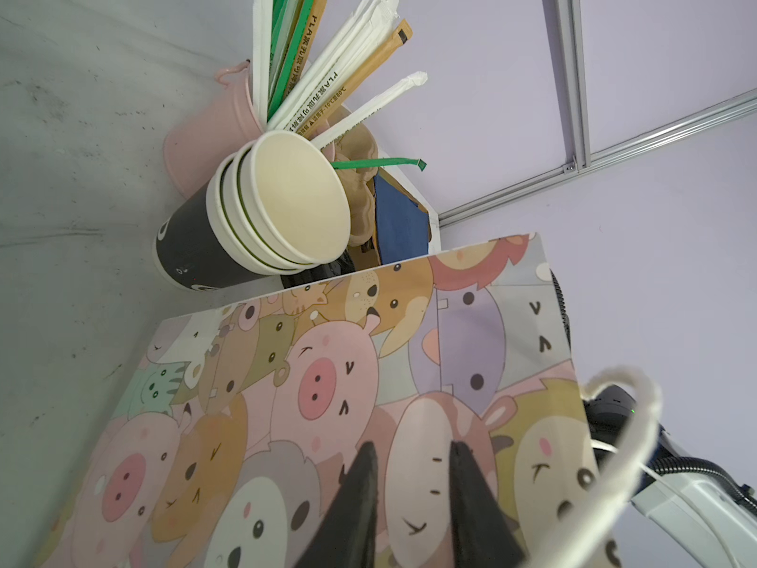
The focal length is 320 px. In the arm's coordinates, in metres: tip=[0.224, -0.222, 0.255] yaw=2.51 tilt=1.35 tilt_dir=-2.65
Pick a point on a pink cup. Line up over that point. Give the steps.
Pink cup: pixel (214, 133)
Going straight down, the gripper lands at: (60, 488)
Offset right in the picture ≈ -0.042 m, ignoring height (the point only appears right of the landing spot because of the viewpoint)
Offset up in the picture ≈ 0.221 m
Picture right, in the arm's axes = (cos(yaw), sin(yaw)) = (cos(2.51), sin(2.51)) = (-0.807, 0.590)
Picture up, in the arm's axes = (-sin(yaw), cos(yaw)) = (-0.590, -0.807)
Move = offset right × picture right + offset up × picture up = -0.042 × (-0.807, 0.590) + 0.221 × (-0.590, -0.807) = (-0.096, -0.203) m
New position = tip + move = (0.224, -0.222) + (-0.096, -0.203) = (0.128, -0.425) m
Length of the move = √((-0.096)² + (-0.203)²) = 0.225 m
Already lined up (within 0.02 m)? 0.225 ≥ 0.02, so no
